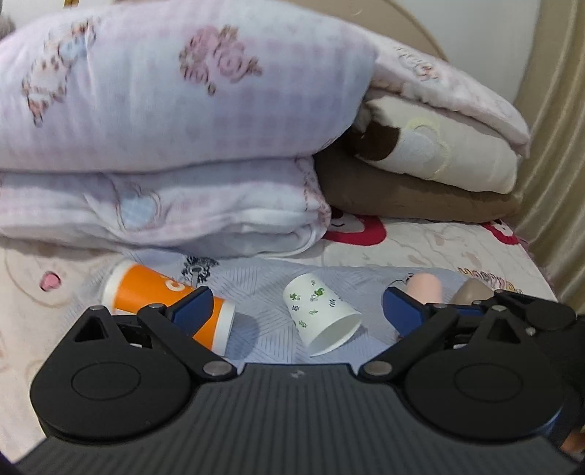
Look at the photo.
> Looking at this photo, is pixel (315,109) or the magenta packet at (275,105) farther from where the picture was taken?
no magenta packet in this image
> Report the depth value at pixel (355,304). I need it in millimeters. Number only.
354
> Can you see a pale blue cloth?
yes
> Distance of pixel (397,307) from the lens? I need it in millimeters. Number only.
121
